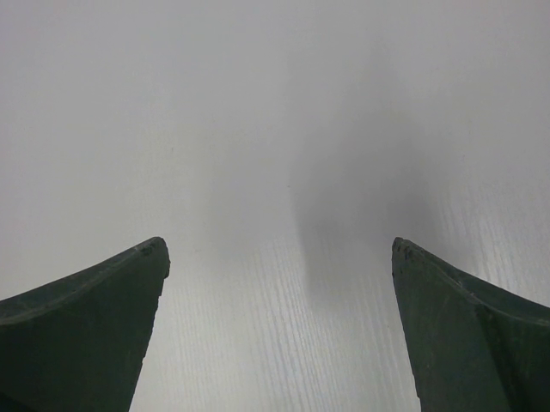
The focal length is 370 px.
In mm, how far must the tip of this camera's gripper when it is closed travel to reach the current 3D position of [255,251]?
85

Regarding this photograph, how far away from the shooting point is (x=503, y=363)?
6.7cm

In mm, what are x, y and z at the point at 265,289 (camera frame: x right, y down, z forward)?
(-5, 52, 228)

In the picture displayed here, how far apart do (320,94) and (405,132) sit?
57 millimetres

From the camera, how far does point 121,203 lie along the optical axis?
0.897ft

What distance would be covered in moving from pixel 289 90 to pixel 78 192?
18.1cm

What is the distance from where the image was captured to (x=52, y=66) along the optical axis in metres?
0.312

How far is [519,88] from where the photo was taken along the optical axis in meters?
0.187

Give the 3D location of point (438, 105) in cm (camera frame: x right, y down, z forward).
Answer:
(9.2, -5.6, 20.1)

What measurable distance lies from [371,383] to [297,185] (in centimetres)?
12.0

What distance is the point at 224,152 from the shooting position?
0.810ft

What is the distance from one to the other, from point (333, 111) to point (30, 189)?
10.06 inches

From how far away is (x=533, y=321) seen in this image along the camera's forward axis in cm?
6.5

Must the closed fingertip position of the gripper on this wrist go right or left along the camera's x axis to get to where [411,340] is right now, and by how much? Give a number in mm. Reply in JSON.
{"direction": "right", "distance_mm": 45}

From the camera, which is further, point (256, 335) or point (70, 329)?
point (256, 335)

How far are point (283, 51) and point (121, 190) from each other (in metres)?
0.152

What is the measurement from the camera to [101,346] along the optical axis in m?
0.101

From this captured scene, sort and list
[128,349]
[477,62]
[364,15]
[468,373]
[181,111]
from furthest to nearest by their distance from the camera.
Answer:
[181,111], [364,15], [477,62], [128,349], [468,373]

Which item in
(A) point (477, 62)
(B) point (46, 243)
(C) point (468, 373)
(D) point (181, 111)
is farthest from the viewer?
(B) point (46, 243)

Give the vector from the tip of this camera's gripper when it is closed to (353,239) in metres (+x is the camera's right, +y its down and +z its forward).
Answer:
(0.045, 0.002, 0.062)

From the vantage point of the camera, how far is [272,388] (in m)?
0.221

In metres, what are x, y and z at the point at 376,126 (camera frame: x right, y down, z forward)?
(0.060, -0.046, 0.212)

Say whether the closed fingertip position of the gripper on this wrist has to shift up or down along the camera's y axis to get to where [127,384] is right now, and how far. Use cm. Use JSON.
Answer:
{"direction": "down", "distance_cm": 3.9}

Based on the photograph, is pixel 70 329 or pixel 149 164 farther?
pixel 149 164

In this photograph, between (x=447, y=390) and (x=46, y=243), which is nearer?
(x=447, y=390)

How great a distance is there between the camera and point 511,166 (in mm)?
185

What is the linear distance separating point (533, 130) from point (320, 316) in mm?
152
